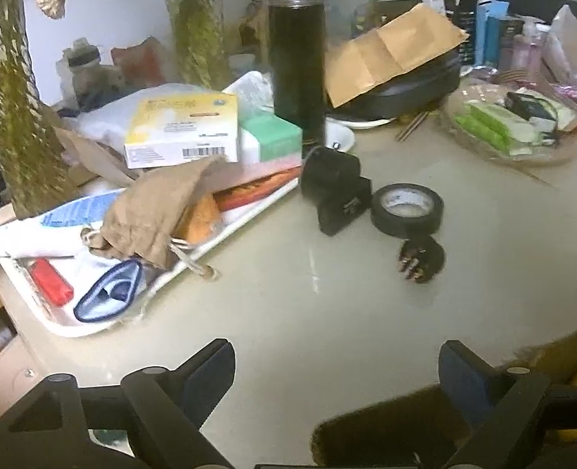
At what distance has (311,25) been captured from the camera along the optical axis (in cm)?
43.9

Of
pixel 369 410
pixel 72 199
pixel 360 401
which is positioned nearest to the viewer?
pixel 369 410

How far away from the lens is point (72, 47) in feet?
2.349

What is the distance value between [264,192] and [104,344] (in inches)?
8.94

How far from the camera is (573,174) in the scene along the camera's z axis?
463mm

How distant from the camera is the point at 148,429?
0.070m

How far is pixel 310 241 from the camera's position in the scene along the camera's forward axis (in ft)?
1.330

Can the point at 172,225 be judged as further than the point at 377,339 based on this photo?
Yes

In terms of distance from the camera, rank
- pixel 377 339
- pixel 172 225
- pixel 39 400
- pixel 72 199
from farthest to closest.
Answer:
pixel 72 199 > pixel 172 225 > pixel 377 339 > pixel 39 400

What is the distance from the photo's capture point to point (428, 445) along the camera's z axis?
7.77 inches

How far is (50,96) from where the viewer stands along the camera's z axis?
2.642 ft

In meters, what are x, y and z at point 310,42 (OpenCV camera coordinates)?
(0.021, -0.216, 0.452)

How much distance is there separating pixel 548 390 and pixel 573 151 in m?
0.543

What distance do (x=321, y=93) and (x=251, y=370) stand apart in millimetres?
339

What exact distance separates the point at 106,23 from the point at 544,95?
893 millimetres

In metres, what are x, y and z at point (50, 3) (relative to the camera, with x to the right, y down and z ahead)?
(-0.156, -0.146, 0.215)

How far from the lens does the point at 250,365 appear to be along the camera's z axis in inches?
11.92

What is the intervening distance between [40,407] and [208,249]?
301 millimetres

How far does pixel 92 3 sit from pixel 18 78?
0.579 m

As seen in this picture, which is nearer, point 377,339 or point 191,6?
point 377,339

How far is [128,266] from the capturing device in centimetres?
31.4

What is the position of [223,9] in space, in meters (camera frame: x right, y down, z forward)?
(-0.091, -0.293, 0.506)

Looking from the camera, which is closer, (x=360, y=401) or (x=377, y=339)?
(x=360, y=401)
